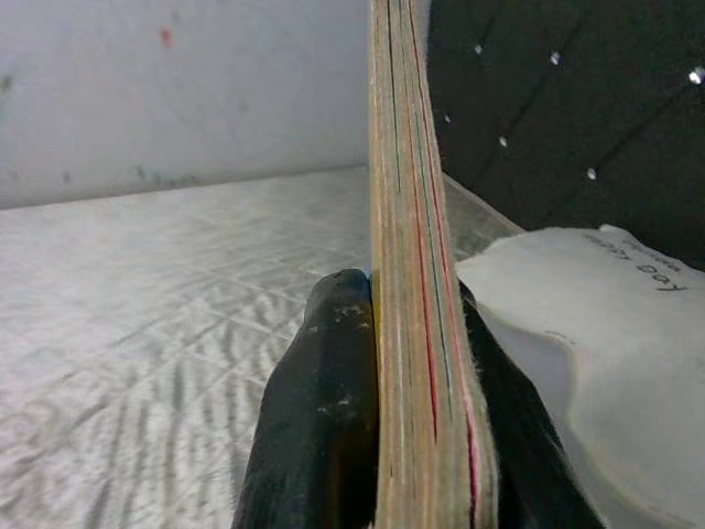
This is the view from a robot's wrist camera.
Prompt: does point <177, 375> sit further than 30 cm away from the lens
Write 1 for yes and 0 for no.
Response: 1

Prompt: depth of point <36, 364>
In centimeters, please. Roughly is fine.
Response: About 64 cm.

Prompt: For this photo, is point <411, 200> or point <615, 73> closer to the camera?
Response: Point <411, 200>, by the look of it.

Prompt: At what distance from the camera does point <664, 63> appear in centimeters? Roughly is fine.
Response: About 60 cm from the camera.

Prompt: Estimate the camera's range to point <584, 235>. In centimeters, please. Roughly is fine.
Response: 62 cm or so.

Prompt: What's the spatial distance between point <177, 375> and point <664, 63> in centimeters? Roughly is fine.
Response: I'd say 79 cm.

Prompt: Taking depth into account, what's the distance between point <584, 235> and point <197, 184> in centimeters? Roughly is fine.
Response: Approximately 98 cm.

